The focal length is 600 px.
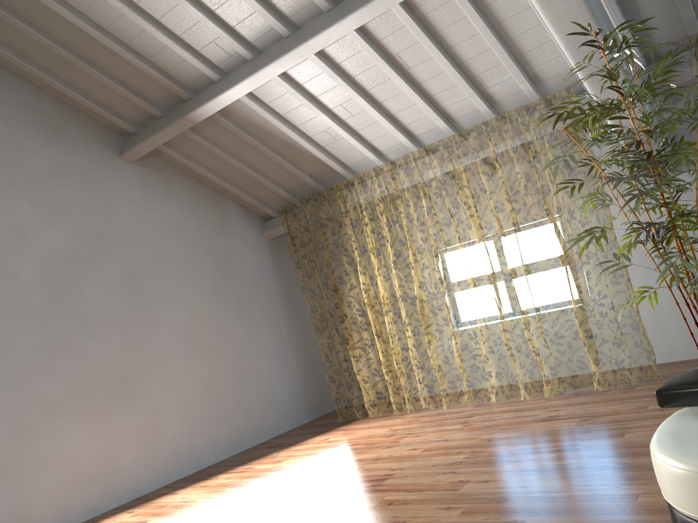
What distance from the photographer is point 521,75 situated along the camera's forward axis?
5.15 m

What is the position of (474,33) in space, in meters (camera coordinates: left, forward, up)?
(-1.00, 4.84, 1.83)

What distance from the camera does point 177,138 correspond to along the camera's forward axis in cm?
626

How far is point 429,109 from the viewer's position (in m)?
5.58

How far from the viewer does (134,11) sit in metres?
4.73

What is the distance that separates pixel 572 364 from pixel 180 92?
32.8 ft

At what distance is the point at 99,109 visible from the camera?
228 inches

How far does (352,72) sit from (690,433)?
4.00m

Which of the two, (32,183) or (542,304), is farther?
(542,304)

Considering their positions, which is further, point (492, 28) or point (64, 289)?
point (64, 289)

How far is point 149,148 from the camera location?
5982 mm

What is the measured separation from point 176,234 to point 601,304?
8.60 metres

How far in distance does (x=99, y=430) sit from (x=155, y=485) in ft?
2.49

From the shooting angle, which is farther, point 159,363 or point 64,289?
point 159,363

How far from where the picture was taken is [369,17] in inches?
174

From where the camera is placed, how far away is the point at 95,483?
5.14m

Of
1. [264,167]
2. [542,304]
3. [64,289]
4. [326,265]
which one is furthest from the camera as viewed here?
[326,265]

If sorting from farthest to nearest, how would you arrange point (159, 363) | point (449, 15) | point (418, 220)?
1. point (418, 220)
2. point (159, 363)
3. point (449, 15)

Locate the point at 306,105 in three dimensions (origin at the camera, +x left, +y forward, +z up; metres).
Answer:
(0.40, 5.62, 1.45)

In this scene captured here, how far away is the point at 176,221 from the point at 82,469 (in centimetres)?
265

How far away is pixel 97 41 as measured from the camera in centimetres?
511

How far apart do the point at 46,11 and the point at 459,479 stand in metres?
4.70

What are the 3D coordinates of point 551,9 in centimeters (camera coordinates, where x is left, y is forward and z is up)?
(-131, 391, 163)
